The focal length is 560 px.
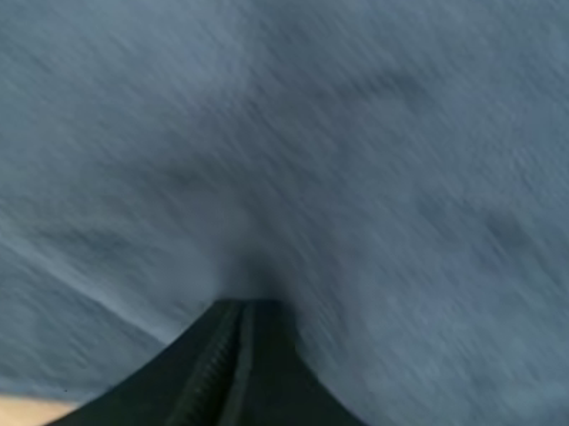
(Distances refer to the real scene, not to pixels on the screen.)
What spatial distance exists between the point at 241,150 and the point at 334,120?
22 mm

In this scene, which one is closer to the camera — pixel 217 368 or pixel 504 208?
pixel 217 368

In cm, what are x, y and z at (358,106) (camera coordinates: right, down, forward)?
(1.7, -2.5, 12.7)

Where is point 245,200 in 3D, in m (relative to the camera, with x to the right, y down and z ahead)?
(-0.009, -0.003, 0.125)

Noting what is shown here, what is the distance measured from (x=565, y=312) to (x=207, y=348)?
0.279 feet

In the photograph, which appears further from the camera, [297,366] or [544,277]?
[544,277]

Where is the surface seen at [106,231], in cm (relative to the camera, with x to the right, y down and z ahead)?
(-4.0, 0.4, 12.6)

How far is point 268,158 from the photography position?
0.125 meters

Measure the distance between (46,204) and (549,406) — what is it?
0.123 metres

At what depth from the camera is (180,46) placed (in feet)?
0.403

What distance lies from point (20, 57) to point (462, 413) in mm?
129

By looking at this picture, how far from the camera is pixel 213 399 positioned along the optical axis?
0.288ft

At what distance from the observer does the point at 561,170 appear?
130mm

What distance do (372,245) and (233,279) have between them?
33 millimetres

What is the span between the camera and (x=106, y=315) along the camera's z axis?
127 mm

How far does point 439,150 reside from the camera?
0.129 meters

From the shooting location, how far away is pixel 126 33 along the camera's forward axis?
124 millimetres

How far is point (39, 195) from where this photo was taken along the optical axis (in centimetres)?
12.4

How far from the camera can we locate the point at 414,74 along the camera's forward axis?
0.418 feet

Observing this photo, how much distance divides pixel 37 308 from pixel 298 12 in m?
0.089

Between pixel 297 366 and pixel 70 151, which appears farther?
pixel 70 151
